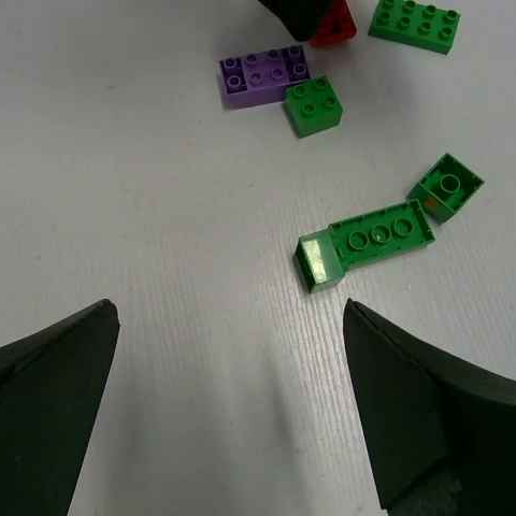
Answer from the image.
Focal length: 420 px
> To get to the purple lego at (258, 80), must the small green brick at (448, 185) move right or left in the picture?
left
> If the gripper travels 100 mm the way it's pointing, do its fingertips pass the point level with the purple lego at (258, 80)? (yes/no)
No.
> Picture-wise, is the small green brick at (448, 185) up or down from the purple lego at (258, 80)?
down
